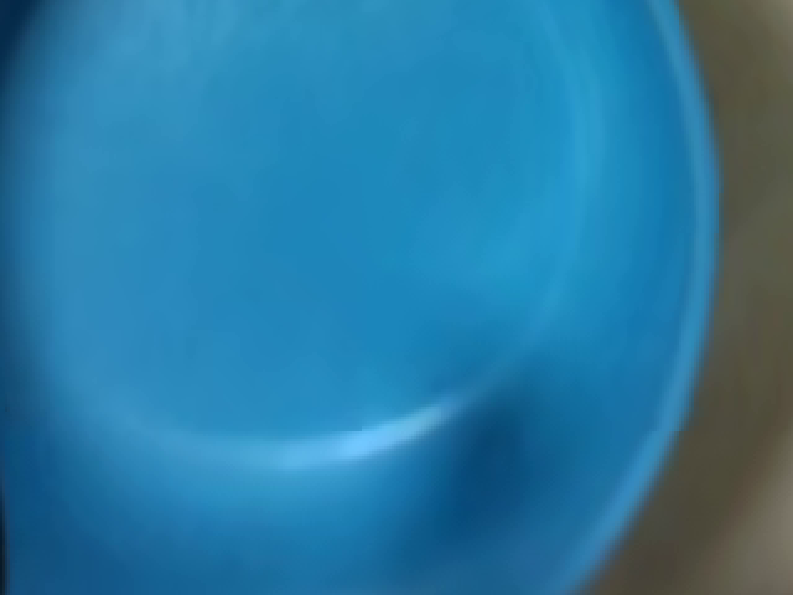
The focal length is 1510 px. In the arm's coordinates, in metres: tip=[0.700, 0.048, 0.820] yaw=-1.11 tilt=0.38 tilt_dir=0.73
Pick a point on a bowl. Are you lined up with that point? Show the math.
Bowl: pixel (214, 73)
Spot straight below the gripper: (581, 304)
Offset right in the image ≈ -0.048 m
Offset up in the image ≈ 0.027 m
Image right, in the arm's axes = (cos(yaw), sin(yaw)) = (cos(-1.11), sin(-1.11)) = (0.445, -0.896)
Image up, in the arm's axes = (-sin(yaw), cos(yaw)) = (0.896, 0.445)
Move = offset right · image right + offset up · image up = -0.048 · (0.445, -0.896) + 0.027 · (0.896, 0.445) = (0.003, 0.055) m
Goal = tip + move = (0.700, 0.048) + (0.003, 0.055) = (0.703, 0.103) m
Length of the move = √(0.003² + 0.055²) = 0.055 m
Lined up (within 0.02 m)? 0.055 ≥ 0.02, so no
